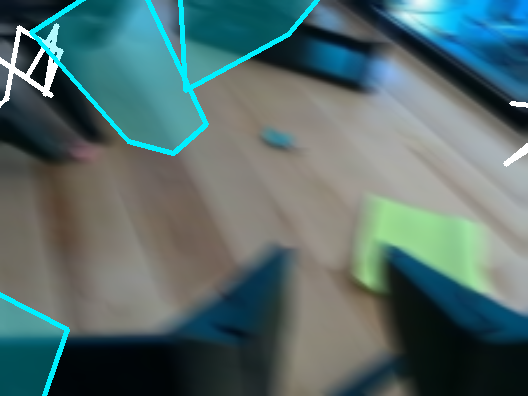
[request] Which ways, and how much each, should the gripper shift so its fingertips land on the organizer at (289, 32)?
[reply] Left by 2.7 cm, up by 8.5 cm, forward by 28.5 cm.
